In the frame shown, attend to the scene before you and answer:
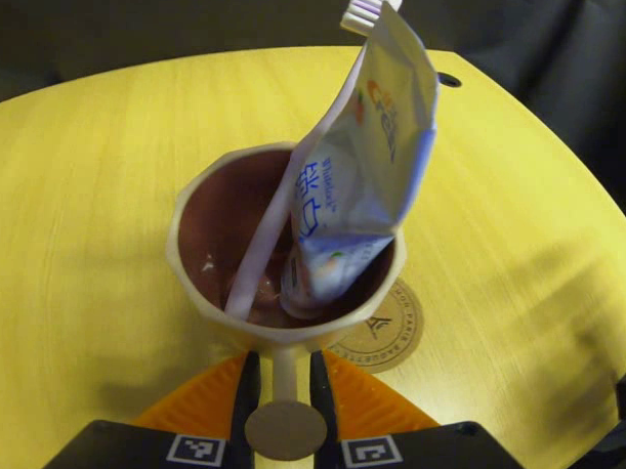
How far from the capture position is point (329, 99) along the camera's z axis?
0.37 metres

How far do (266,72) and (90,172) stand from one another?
27.5 centimetres

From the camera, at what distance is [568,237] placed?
0.944ft

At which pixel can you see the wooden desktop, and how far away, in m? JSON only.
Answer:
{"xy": [43, 243], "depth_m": 0.217}

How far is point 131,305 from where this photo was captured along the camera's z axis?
206 millimetres

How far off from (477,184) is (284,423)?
32.1 cm

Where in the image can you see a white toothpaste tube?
(357, 181)

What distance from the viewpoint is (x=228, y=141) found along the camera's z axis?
0.31 metres

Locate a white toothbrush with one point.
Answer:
[370,7]

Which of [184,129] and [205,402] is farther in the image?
[184,129]

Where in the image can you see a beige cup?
[281, 315]

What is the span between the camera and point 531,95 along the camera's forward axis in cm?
57.9

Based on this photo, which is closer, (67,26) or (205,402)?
(205,402)

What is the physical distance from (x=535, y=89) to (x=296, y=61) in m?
0.57

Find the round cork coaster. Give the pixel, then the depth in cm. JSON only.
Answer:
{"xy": [386, 330], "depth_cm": 22.2}

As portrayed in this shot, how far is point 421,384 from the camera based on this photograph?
0.656ft

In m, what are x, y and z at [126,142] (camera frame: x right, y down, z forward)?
(-0.196, -0.108, 0.293)

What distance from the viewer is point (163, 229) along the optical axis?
246 millimetres

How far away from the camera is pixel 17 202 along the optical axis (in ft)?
0.76

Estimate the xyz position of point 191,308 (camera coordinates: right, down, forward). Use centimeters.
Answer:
(-8.4, 6.1, 21.4)

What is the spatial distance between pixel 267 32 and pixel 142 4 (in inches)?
7.58

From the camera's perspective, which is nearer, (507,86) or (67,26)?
(67,26)
